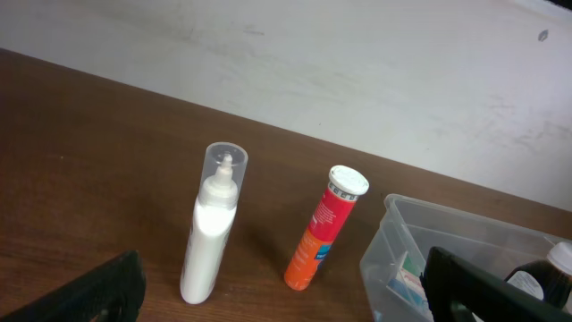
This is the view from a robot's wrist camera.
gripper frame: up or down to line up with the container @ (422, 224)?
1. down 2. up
1.

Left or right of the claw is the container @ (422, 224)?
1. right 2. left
1.

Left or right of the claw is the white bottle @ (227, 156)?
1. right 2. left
2.

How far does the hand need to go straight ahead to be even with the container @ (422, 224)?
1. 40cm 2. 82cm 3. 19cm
3.

